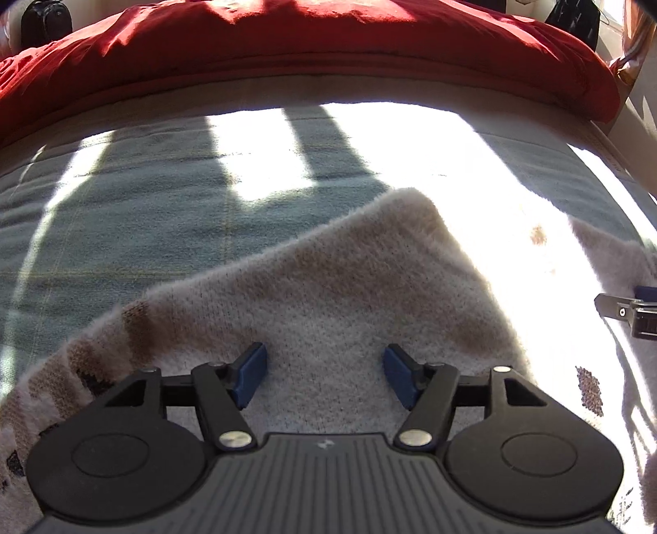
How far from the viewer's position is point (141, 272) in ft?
0.621

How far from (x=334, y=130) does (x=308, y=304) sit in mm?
212

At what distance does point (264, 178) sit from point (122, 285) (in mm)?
145

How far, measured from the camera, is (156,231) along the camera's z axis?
21.2cm

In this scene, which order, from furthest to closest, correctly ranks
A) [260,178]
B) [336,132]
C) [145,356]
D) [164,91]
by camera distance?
[164,91] → [336,132] → [260,178] → [145,356]

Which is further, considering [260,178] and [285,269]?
[260,178]

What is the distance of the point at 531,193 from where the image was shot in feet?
0.863

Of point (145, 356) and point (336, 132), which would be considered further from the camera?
point (336, 132)

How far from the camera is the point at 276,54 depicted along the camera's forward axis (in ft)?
1.206

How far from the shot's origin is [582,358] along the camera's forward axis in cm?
14.8

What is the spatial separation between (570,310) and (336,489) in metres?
0.218

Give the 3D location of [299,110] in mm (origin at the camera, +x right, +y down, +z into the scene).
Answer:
(-30, -196, 322)

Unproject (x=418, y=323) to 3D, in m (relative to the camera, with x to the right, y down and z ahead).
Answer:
(0.052, 0.026, 0.165)

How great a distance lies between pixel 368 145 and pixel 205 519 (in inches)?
12.14

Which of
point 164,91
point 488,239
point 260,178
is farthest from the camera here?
point 164,91

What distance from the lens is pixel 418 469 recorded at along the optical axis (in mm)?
49

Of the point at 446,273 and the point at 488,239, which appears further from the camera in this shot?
the point at 488,239

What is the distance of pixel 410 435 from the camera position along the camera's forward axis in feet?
0.200

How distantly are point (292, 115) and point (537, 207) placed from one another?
0.271m

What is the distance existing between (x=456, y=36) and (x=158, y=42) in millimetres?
485

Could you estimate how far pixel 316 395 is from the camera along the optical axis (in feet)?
0.460

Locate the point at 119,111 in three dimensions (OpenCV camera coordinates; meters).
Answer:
(-0.312, -0.253, 0.336)

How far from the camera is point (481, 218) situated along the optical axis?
22.1 cm
